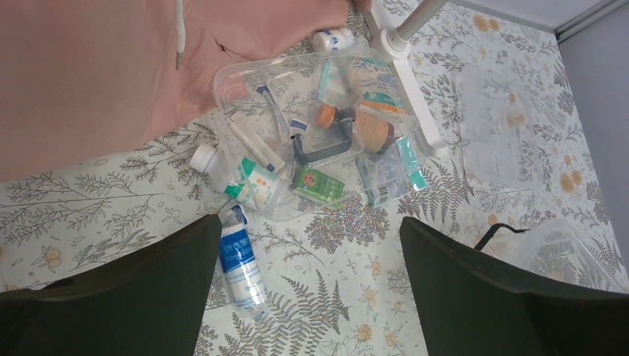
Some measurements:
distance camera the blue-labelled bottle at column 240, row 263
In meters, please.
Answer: 0.311 meters
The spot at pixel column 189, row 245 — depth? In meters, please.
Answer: 0.112 meters
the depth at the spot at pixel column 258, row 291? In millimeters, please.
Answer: 314 millimeters
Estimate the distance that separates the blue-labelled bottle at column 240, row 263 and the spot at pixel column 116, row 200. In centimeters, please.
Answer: 13.8 centimeters
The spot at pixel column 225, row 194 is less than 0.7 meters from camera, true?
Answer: Yes
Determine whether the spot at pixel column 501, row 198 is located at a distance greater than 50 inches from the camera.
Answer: No
